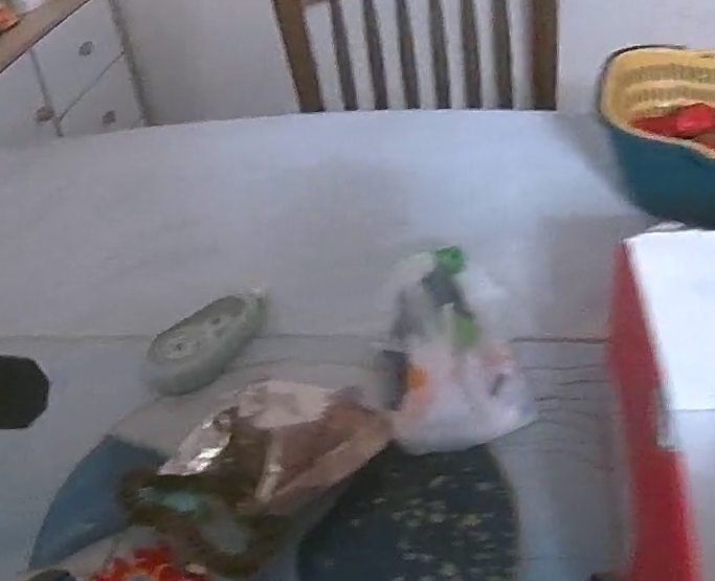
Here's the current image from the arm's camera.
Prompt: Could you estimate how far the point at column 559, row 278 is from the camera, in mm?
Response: Around 487 mm

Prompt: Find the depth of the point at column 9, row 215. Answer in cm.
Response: Around 67.4 cm

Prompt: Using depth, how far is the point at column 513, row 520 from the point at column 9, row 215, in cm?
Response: Around 54.2 cm

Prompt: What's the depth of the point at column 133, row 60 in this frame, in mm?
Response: Around 1426 mm

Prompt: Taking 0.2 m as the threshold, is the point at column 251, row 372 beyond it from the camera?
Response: Yes

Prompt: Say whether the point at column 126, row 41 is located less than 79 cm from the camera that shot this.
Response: No

